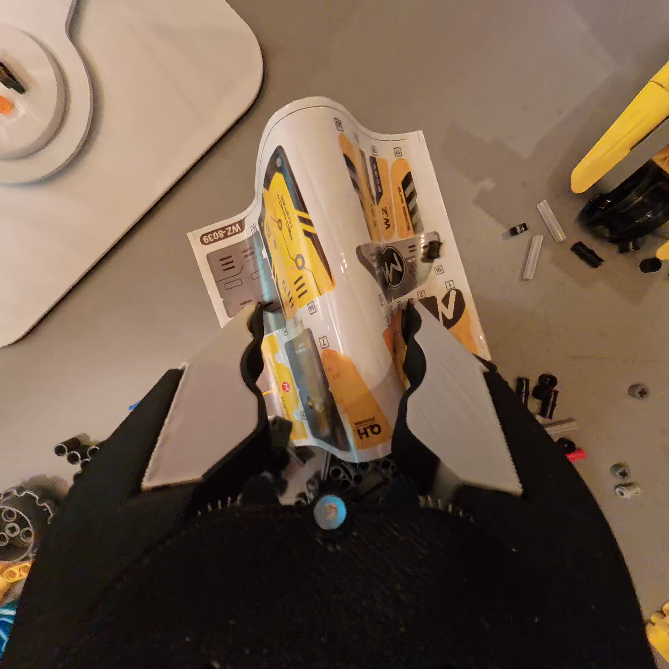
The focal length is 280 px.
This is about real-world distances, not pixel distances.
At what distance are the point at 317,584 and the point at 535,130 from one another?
211 millimetres

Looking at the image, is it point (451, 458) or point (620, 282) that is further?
point (620, 282)

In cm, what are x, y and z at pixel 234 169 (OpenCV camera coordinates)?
(-5.4, -8.8, 15.1)

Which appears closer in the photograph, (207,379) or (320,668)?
(320,668)

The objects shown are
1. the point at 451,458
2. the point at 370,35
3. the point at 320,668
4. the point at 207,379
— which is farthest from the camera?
the point at 370,35

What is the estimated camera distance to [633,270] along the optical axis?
0.151 meters

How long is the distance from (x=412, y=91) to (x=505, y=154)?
0.194ft

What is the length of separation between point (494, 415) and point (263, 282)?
0.405 feet

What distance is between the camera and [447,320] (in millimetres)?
154

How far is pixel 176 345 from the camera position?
0.155m

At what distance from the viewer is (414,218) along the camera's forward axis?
0.151 metres

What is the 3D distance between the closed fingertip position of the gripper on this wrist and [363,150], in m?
0.084

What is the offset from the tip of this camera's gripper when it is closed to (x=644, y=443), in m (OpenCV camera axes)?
(0.171, 0.074, 0.002)

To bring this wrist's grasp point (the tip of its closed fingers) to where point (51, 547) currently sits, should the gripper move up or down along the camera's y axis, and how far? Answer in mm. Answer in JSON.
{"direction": "down", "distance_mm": 53}

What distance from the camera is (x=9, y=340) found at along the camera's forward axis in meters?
0.151

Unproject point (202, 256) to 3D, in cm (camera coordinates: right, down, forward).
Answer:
(-7.2, -4.2, 15.3)

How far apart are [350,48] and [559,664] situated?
224mm

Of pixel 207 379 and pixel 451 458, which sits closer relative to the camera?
pixel 451 458

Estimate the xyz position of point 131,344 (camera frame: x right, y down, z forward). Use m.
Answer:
(-0.112, 0.006, 0.155)

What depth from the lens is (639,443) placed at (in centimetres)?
15.5

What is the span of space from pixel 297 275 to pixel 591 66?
0.193 meters

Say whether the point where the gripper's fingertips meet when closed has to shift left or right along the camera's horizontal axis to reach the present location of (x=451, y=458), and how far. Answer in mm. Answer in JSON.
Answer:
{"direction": "right", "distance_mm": 27}

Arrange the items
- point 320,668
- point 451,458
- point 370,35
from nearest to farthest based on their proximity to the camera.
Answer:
point 320,668 → point 451,458 → point 370,35

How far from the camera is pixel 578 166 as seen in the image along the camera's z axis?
0.414 ft

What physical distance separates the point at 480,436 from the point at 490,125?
16.4 centimetres

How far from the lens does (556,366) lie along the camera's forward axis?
6.07 inches

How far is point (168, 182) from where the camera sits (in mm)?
148
